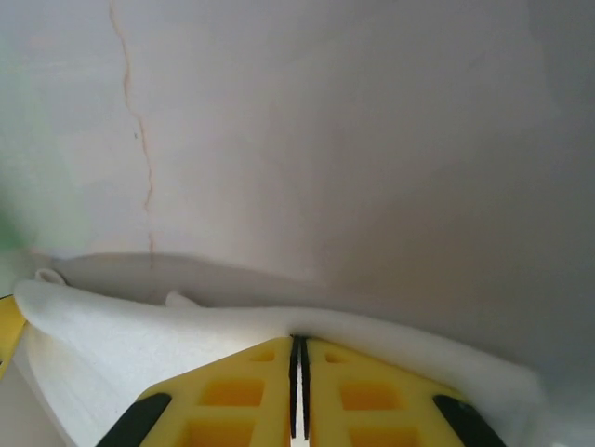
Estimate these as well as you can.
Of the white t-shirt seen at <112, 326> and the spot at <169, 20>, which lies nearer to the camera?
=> the spot at <169, 20>
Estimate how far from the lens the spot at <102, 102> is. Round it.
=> 11cm
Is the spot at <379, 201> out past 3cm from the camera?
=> yes
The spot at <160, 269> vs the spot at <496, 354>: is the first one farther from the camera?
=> yes
